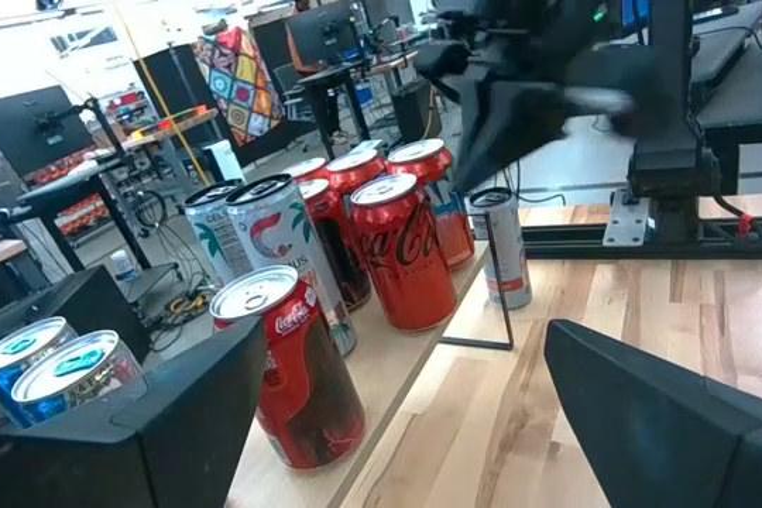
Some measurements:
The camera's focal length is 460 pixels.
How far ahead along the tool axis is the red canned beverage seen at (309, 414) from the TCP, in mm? About 125 millimetres.
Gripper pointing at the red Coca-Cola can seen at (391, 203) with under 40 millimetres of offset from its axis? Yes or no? Yes.
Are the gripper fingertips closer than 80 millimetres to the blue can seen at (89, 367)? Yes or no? No.
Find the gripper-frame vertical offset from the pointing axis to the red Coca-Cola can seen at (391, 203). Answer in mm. 24 millimetres down.
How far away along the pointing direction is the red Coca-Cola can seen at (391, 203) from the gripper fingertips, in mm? About 244 millimetres.
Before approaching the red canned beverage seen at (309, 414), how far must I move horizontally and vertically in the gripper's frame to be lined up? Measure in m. 0.043 metres left and 0.123 metres down.
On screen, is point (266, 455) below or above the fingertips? Below.
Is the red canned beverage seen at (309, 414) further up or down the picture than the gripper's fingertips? Down.
